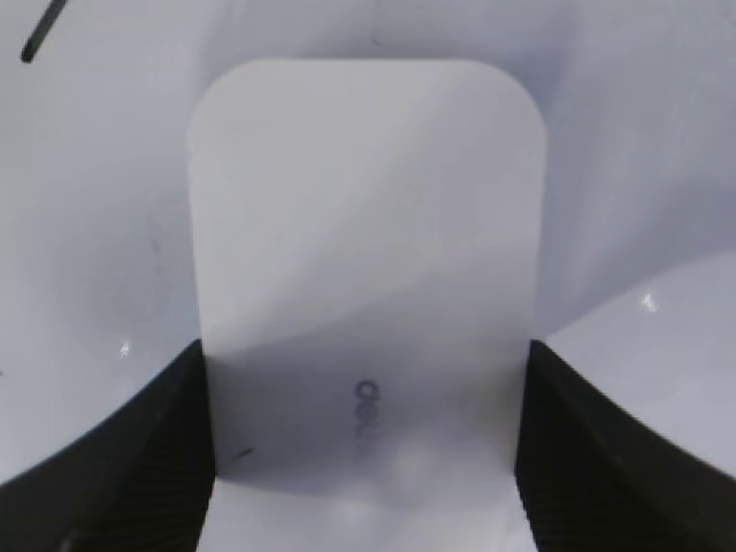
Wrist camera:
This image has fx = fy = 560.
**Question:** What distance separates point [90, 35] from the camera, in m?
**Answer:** 0.113 metres from the camera.

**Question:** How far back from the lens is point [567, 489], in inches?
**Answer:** It's roughly 3.4 inches from the lens.

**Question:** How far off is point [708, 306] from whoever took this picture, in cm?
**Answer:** 13.4 centimetres or so.

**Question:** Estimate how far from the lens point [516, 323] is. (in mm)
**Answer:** I'd say 102 millimetres.

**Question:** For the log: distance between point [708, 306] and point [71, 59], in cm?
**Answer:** Somewhere around 15.0 centimetres.

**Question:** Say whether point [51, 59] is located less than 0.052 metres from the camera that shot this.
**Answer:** no

